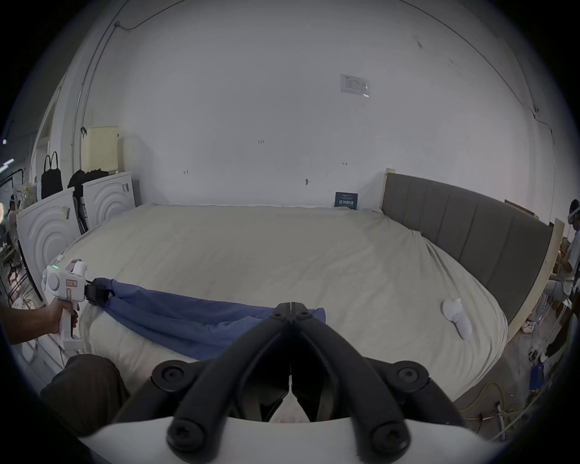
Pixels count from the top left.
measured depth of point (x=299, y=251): 59.7cm
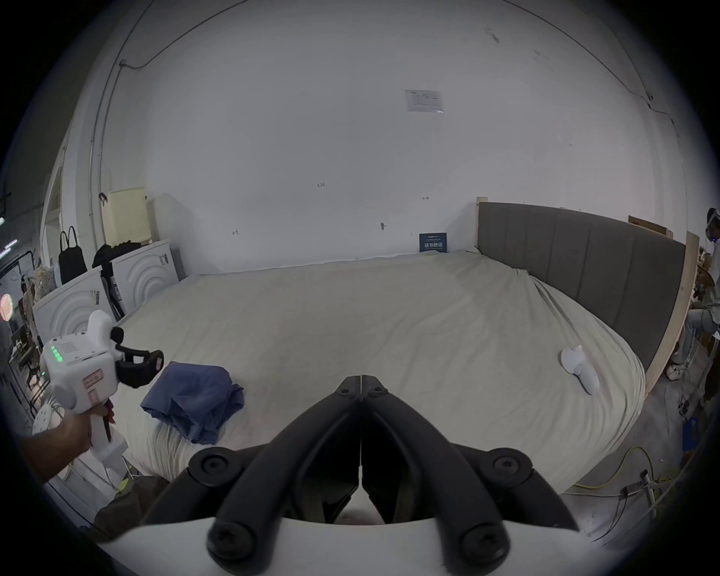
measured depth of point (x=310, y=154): 108.8cm
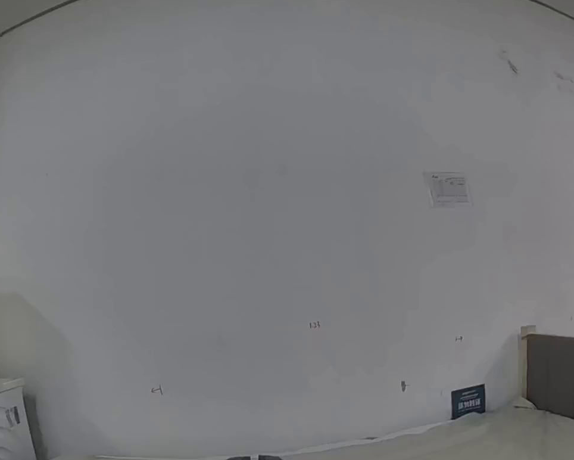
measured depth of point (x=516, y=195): 143.7cm
